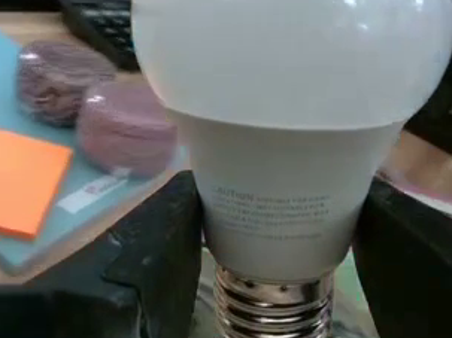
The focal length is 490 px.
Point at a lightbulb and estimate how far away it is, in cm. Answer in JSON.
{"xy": [297, 2], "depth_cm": 6.4}
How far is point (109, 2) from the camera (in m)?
0.529
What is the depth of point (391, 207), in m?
0.084
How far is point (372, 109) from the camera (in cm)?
7.0
